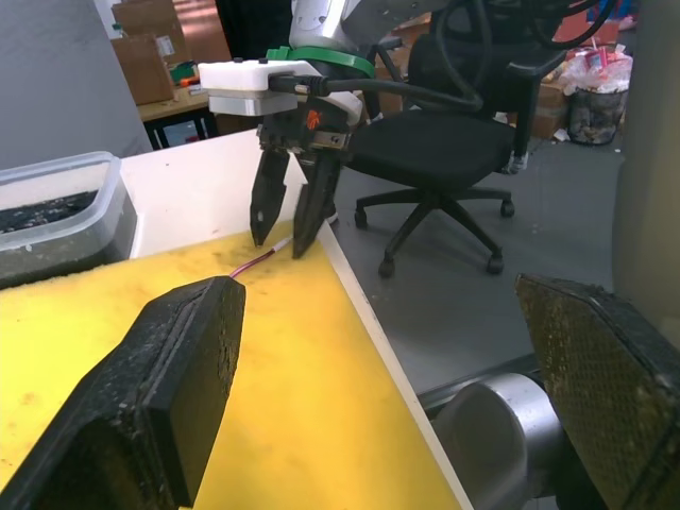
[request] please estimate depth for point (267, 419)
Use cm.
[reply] 20.8 cm.
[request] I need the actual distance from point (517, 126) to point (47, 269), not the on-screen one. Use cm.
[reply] 124.2 cm.
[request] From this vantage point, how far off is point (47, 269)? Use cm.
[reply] 31.4 cm.
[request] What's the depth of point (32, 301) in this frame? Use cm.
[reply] 29.7 cm.
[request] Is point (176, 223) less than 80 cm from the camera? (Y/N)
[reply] Y.
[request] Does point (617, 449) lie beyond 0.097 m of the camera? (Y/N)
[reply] N.
